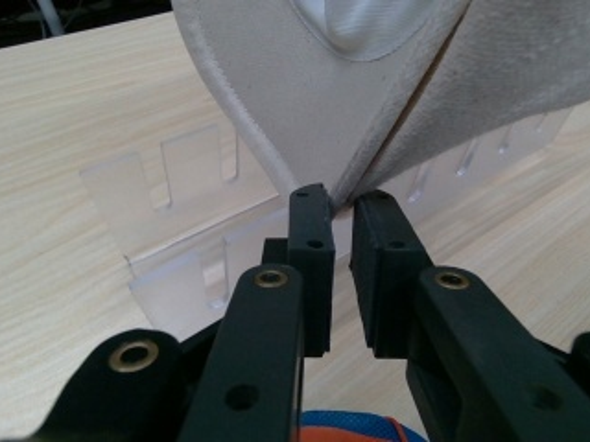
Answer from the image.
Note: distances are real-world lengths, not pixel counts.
Operator: Distance, point (238, 162) to point (424, 231)?
Robot: 0.118m
Operator: How far is point (37, 109) from me, looking through this camera?
Robot: 0.311m
Operator: Say the depth of point (349, 291).
Robot: 0.213m
Operator: Which is further into the scene, point (318, 413) or point (522, 258)?
Robot: point (522, 258)
Operator: So how far away from us is point (424, 231) in this picture?
Robot: 0.240m
Operator: What's the camera's distance to point (238, 162)?
Robot: 0.217m
Operator: Point (257, 332) — depth?
Robot: 0.063m
